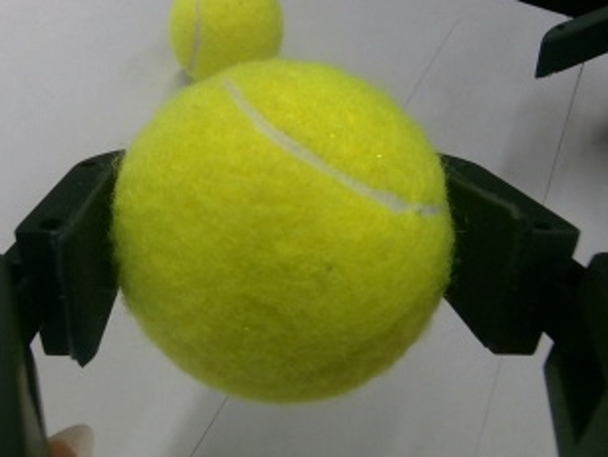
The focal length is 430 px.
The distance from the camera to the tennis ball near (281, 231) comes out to 71 mm.
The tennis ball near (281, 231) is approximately 65 mm in width.
